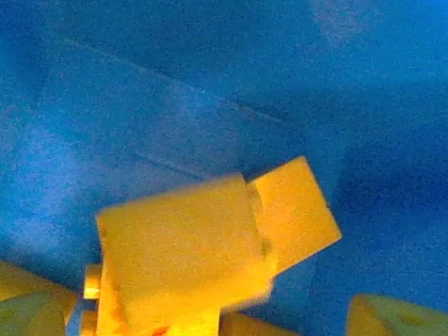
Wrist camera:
With columns numbered from the left edge, is the column shift that would bring the blue tray at x=72, y=32 to the centre positive or negative? Answer: Positive.
To set a sponge in the opposite half of the image from the part of the blue tray at x=72, y=32, should the robot put it in the left or right half? Answer: Right.
